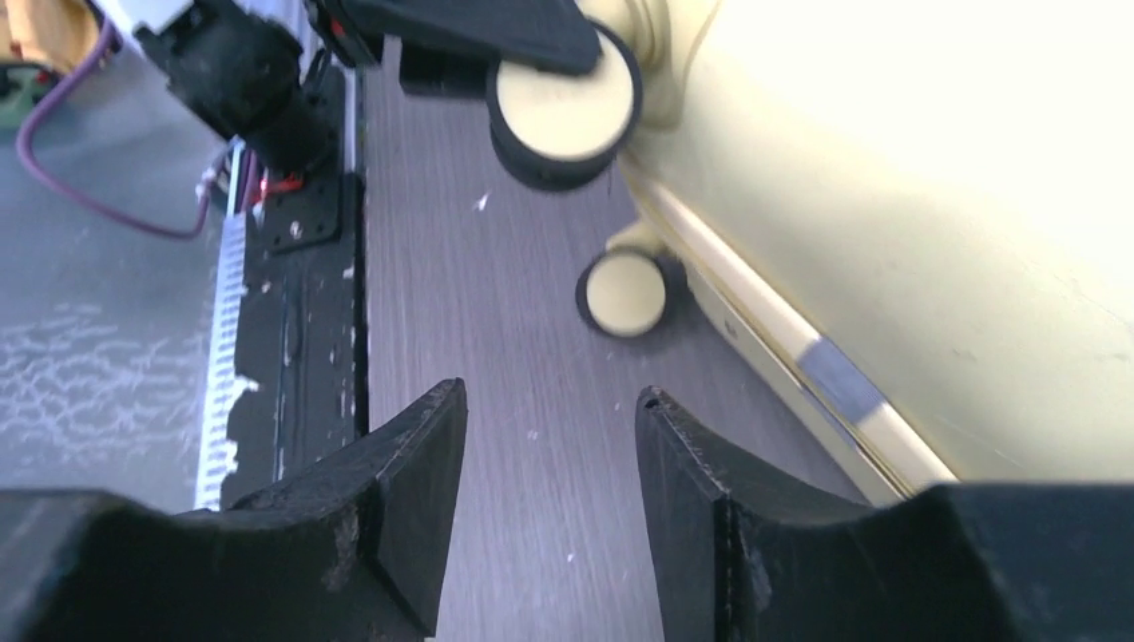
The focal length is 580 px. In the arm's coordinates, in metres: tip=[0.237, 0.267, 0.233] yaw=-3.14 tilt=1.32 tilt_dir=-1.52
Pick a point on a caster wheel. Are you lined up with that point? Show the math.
Caster wheel: at (619, 288)
Spot straight below the gripper: (621, 514)
Gap right in the image: about 0.009 m
Gap up in the image: about 0.124 m
Image right, in the arm's axes = (cos(yaw), sin(yaw)) = (cos(-3.14), sin(-3.14)) = (-1.000, -0.002)
Image up, in the arm's axes = (-sin(yaw), cos(yaw)) = (0.002, -1.000)
Move = gap right * image right + gap up * image up = 0.009 * (-1.000, -0.002) + 0.124 * (0.002, -1.000) = (-0.009, -0.124) m
Target = tip + move = (0.237, 0.267) + (-0.009, -0.124) = (0.228, 0.143) m
Length of the move = sqrt((-0.009)^2 + (-0.124)^2) = 0.124 m
Lined up (within 0.02 m)? 0.124 >= 0.02, so no
